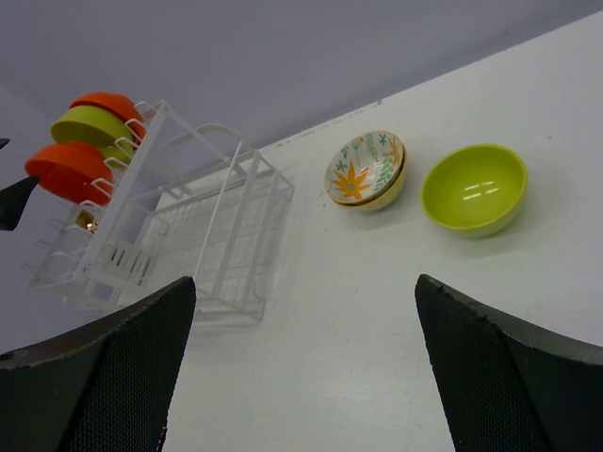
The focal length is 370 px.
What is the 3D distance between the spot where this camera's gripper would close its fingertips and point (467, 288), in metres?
0.31

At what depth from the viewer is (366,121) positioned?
0.65 m

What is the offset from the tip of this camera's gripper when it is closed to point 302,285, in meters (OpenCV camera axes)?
(-0.008, 0.062, 0.397)

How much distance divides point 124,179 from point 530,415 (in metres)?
0.52

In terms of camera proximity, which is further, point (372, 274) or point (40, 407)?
point (372, 274)

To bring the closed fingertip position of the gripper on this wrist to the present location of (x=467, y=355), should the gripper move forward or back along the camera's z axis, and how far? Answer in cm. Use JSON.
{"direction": "back", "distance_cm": 4.8}

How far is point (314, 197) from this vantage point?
2.068ft

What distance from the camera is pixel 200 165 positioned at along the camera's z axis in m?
0.94

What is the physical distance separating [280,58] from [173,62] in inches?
7.94

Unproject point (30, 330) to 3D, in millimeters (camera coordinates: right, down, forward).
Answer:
(-573, 204, 753)

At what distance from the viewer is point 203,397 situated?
55.4cm

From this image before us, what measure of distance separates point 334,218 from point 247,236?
7.47 inches

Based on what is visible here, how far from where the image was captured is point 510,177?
0.40 metres

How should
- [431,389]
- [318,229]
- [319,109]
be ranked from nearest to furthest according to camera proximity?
[431,389]
[318,229]
[319,109]

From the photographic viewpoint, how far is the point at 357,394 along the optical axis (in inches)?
16.44

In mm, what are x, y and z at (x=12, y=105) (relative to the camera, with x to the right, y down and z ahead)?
(-646, -275, 798)

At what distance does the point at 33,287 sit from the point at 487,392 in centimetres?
59.2

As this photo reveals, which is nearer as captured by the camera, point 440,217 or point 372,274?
point 440,217

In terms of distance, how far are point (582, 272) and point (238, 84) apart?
24.23 inches

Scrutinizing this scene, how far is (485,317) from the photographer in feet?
0.32

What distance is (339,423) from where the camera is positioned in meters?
0.41

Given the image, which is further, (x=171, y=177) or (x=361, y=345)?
(x=171, y=177)

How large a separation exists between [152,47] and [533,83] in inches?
24.30

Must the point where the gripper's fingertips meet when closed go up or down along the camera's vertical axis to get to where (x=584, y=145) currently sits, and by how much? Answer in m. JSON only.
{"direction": "up", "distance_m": 0.114}

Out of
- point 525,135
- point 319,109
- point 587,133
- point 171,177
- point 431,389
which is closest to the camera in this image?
point 431,389

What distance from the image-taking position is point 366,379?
1.375 feet

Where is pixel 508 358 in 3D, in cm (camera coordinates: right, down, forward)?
(4.4, 2.8, 8.1)
